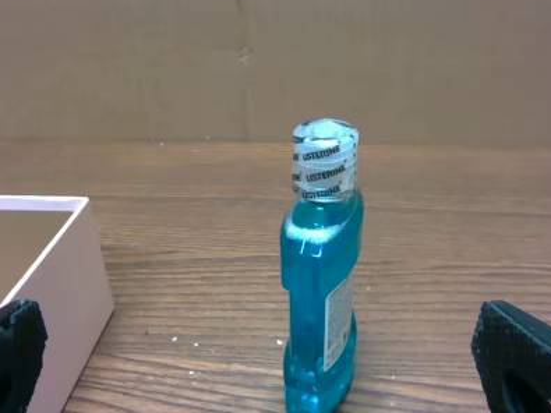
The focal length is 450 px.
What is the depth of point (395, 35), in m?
0.55
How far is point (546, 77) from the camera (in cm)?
54.6
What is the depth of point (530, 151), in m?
0.57
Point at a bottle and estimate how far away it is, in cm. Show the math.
Pixel: (320, 288)
Endpoints: (281, 264), (353, 268)
Size in pixels = sqrt((353 - 281)^2 + (268 - 264)^2) = 72 px
Physical size ≈ 3.6 cm
Distance = focal length * physical size / size in pixels = 450 * 3.6 / 72 = 22.5 cm
